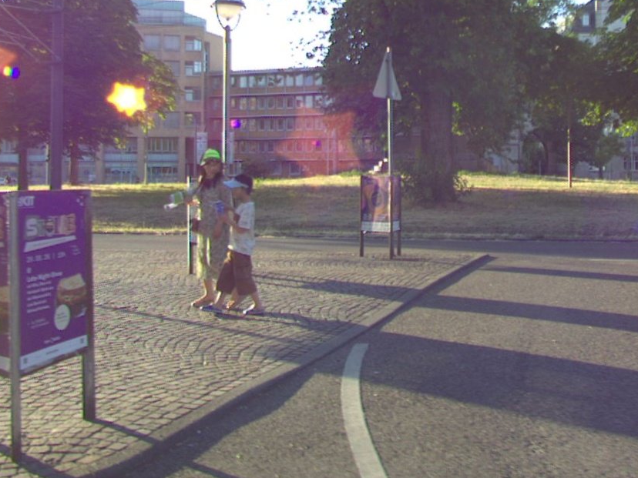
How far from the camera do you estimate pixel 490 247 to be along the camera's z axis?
49.9 feet

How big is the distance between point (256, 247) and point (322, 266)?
361cm

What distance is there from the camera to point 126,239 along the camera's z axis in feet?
61.0

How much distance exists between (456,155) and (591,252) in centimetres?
1086

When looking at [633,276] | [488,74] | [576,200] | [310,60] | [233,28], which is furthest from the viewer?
[576,200]

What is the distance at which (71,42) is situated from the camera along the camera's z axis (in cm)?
2956

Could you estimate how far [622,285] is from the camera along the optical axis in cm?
893

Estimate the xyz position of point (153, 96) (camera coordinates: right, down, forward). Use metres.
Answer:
(-9.98, -8.51, 47.51)

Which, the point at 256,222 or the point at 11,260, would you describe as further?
the point at 11,260

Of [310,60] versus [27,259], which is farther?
[310,60]

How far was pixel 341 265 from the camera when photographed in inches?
445

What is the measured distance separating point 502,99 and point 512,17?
13.0 feet

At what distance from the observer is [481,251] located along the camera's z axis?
1430 centimetres

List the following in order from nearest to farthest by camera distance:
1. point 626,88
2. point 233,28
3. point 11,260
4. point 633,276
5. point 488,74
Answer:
1. point 633,276
2. point 233,28
3. point 11,260
4. point 488,74
5. point 626,88

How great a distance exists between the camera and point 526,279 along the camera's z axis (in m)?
9.81

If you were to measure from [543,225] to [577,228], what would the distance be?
915 millimetres

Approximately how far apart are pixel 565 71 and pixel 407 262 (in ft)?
72.3

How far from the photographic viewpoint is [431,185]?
23835 mm

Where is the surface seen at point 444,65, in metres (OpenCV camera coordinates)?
(3.50, -4.69, 20.82)

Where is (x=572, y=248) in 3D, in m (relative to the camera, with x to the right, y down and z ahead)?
(5.07, 0.19, 15.01)

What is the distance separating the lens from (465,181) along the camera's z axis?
24.2 metres

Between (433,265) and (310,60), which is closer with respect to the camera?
(433,265)

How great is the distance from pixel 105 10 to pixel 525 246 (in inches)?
1355
